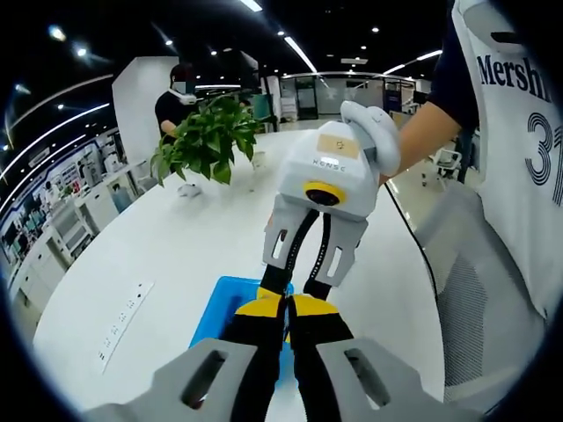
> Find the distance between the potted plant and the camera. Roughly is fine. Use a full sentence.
The distance between the lens and the potted plant is 46 cm.
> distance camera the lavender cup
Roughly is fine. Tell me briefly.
I don't see any lavender cup in this image.
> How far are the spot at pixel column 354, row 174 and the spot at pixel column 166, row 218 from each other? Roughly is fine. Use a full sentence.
The real-world distance between the spot at pixel column 354, row 174 and the spot at pixel column 166, row 218 is approximately 66 cm.
